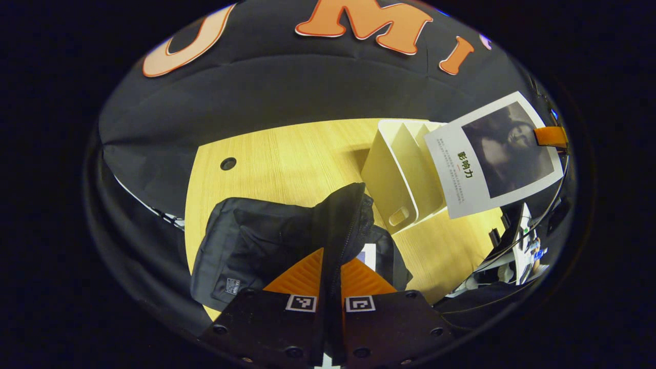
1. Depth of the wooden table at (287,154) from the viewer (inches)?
The depth is 18.9in.
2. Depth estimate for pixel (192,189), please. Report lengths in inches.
Estimated at 15.0in.
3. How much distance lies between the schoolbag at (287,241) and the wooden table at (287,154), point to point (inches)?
Estimated: 12.1in.
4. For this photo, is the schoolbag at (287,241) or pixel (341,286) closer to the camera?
Pixel (341,286) is nearer the lens.
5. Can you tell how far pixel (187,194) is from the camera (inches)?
Approximately 14.6in.
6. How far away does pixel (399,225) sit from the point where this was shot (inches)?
About 12.8in.
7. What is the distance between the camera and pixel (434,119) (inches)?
I'd say 27.6in.
